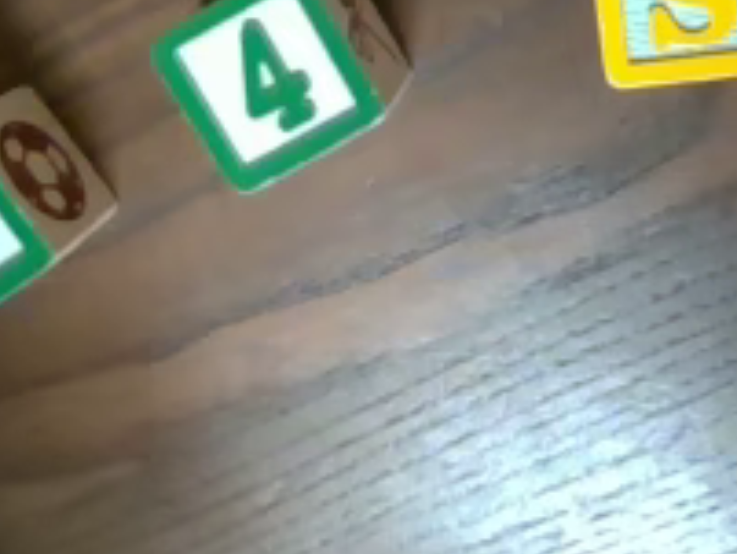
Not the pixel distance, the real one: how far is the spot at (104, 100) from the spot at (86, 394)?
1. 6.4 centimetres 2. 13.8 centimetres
1
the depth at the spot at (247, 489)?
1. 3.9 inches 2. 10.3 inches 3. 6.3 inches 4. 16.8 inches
2
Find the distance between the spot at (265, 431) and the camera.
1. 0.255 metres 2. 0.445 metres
1
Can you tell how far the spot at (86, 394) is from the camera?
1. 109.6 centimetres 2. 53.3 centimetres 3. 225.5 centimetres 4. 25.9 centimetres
4
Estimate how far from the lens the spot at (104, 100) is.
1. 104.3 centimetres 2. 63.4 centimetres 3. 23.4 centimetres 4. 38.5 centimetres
3
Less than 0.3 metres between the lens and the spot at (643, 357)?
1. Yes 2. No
1
